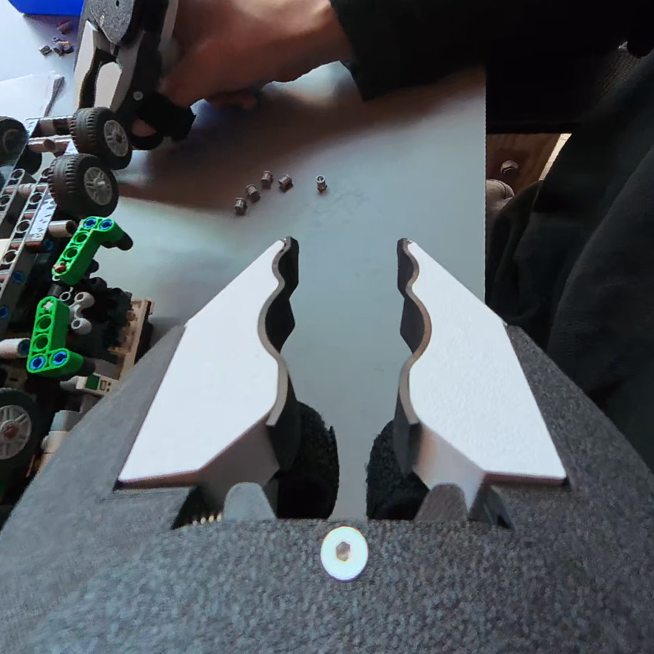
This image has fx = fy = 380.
Operator: Estimate the camera's range to the point at (x=173, y=619).
Robot: ~0.049 metres
Operator: How far into the scene is the point at (x=237, y=353), counting from the camera?
Robot: ~0.089 metres
Operator: What's farther from the viewpoint: the point at (x=305, y=241) or the point at (x=94, y=371)?
Robot: the point at (x=305, y=241)
